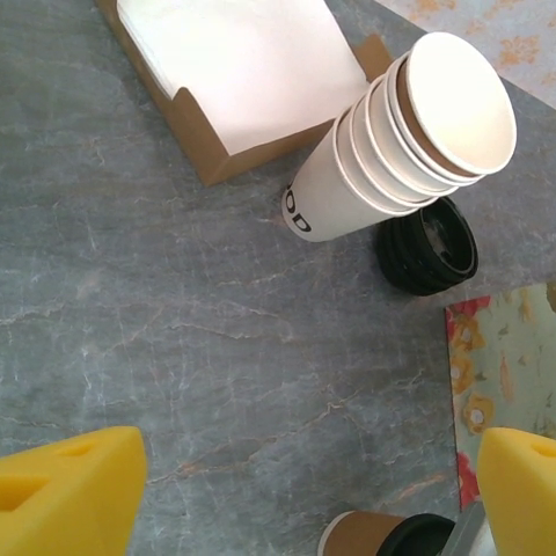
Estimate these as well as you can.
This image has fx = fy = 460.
Q: What lateral correction lines the TCP up with the cardboard tray @ (198, 139) (cm)?
A: 8.6 centimeters left
Q: Is the cardboard tray @ (198, 139) beyond where the jaws end up after a 40 centimeters advance along their pointing direction? Answer yes or no.
A: No
Q: To center the gripper's aim on the cardboard tray @ (198, 139), which vertical direction in the camera picture?
A: Up
